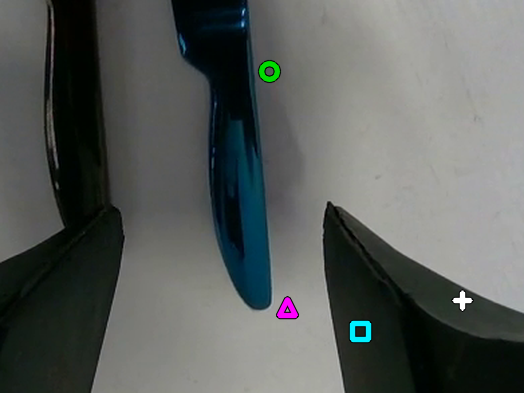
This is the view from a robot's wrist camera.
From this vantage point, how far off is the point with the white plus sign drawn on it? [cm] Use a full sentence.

The distance between the lens and the point with the white plus sign drawn on it is 8.4 cm.

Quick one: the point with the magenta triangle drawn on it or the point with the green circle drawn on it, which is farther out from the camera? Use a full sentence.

Seen from the camera, of the point with the green circle drawn on it and the point with the magenta triangle drawn on it the further one is the point with the magenta triangle drawn on it.

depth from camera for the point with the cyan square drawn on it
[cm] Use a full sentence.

The distance from the camera to the point with the cyan square drawn on it comes out to 10.4 cm.

